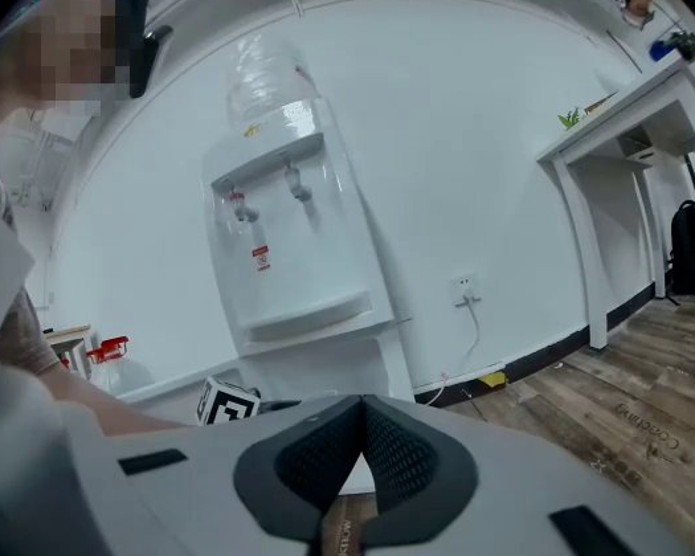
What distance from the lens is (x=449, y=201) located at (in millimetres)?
555

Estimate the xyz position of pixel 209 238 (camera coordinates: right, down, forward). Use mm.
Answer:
(-268, -80, 353)

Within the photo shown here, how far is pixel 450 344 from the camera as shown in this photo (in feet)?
1.771

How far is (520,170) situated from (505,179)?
0.301ft

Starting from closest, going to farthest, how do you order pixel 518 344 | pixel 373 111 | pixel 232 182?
pixel 232 182, pixel 518 344, pixel 373 111

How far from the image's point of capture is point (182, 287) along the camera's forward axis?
635 millimetres

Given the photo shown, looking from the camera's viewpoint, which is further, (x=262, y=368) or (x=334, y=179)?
(x=262, y=368)

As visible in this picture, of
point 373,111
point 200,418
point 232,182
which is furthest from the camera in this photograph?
point 373,111

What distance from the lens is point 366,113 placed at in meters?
0.606

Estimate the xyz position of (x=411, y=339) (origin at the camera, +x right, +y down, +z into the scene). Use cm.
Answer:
(19.0, 18.4, 55.9)

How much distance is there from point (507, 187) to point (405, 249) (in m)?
0.425

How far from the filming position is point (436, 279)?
55.5cm

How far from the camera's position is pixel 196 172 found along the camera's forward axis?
64.6cm

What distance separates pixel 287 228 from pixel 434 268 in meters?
0.420

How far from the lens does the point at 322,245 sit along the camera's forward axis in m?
0.345

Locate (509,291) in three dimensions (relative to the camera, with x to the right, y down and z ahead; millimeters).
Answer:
(509, 35, 516)

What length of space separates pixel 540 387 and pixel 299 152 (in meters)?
0.900

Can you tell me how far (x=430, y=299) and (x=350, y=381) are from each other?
0.345m

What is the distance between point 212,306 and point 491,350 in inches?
36.74

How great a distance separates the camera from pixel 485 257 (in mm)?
533

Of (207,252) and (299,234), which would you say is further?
(207,252)

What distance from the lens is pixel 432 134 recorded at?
0.568 meters
